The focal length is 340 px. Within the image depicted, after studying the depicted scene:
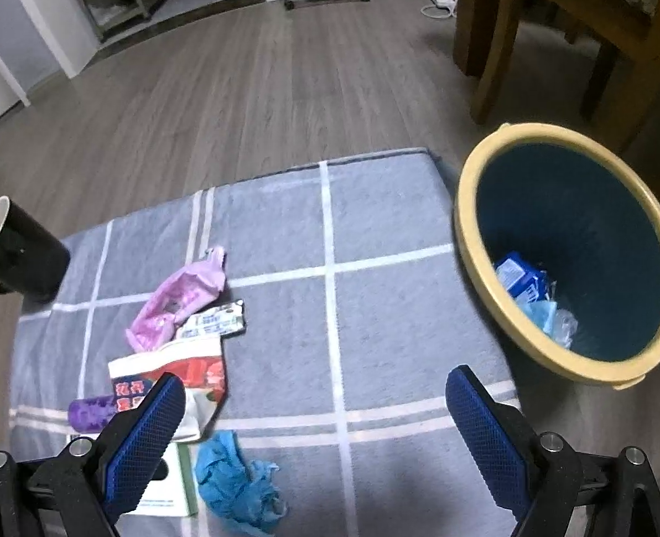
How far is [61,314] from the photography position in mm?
286

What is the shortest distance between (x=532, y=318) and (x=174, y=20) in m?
1.92

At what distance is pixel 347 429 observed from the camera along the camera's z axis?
8.74 inches

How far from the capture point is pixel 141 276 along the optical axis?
0.980 feet

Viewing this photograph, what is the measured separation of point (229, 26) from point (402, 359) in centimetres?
140.0

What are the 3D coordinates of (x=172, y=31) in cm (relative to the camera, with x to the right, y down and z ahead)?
(-71.9, -111.5, 118.3)

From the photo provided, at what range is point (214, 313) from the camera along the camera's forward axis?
266 mm

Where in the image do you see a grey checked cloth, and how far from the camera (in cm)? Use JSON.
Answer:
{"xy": [372, 314], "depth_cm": 25.8}

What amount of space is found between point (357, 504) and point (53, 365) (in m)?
0.32

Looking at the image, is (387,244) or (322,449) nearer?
(322,449)

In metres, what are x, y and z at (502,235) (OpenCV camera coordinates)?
(0.239, -0.048, 0.428)

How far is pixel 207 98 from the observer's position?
81.6 cm

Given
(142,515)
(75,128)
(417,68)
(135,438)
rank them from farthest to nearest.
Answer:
(75,128)
(417,68)
(142,515)
(135,438)

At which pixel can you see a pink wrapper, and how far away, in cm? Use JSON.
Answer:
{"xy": [178, 299], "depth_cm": 26.4}

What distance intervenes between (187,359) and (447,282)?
211 millimetres

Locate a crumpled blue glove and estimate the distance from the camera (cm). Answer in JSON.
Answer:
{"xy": [238, 488], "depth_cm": 18.6}

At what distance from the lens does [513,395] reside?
0.704ft

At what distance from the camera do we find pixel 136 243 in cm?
31.6

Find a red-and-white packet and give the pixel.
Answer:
(183, 377)

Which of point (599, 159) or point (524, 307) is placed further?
point (524, 307)

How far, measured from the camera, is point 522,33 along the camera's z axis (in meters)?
0.89

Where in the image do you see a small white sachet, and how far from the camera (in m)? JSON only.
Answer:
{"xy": [213, 324], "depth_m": 0.261}
